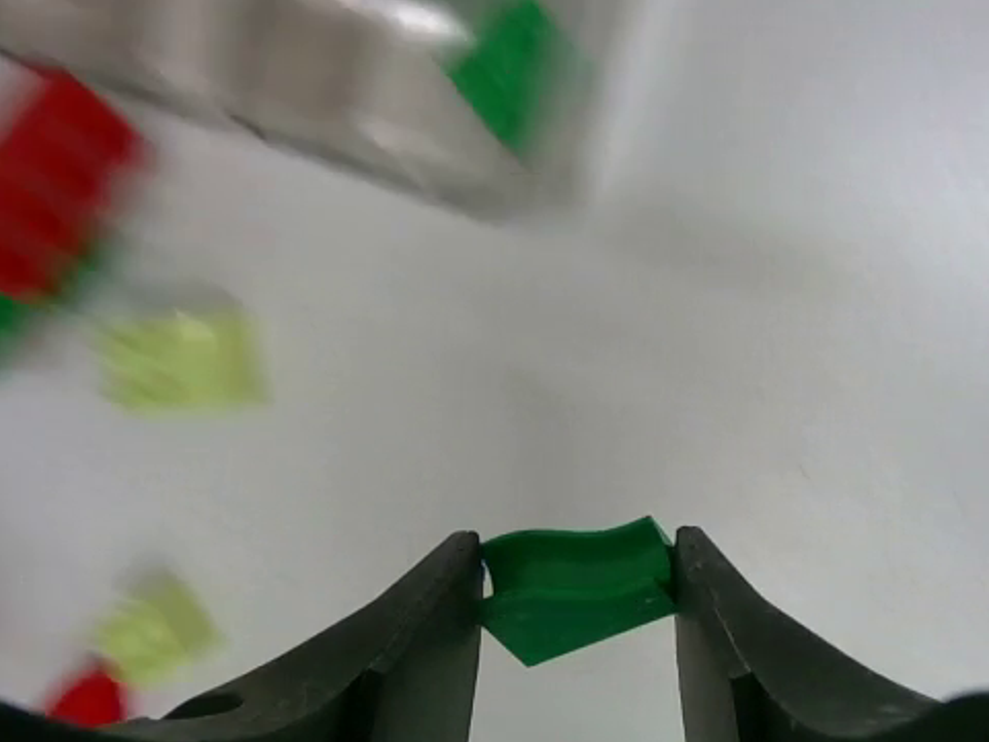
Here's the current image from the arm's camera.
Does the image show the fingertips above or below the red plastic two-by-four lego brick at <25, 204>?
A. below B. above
A
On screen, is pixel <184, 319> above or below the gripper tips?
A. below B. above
B
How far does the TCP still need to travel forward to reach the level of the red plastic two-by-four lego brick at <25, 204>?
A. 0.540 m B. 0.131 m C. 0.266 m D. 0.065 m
B
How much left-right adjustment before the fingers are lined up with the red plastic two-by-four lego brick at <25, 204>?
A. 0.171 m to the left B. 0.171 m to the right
A
